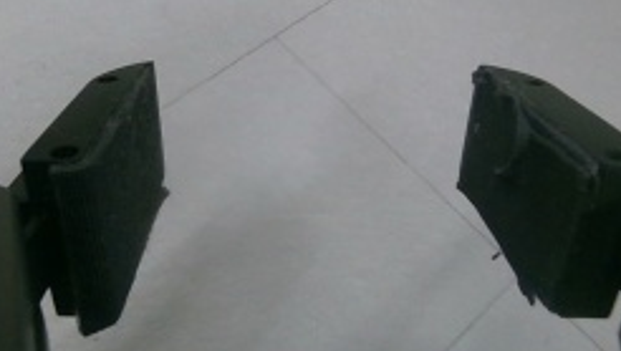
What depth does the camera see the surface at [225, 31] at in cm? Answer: 16.0
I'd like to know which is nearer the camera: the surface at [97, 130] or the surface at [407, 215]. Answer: surface at [97, 130]
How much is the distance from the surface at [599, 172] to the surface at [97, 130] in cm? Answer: 7.2
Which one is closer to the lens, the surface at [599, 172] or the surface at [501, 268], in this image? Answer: surface at [599, 172]
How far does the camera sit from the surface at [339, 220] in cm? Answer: 13.7
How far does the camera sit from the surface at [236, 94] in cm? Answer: 15.0
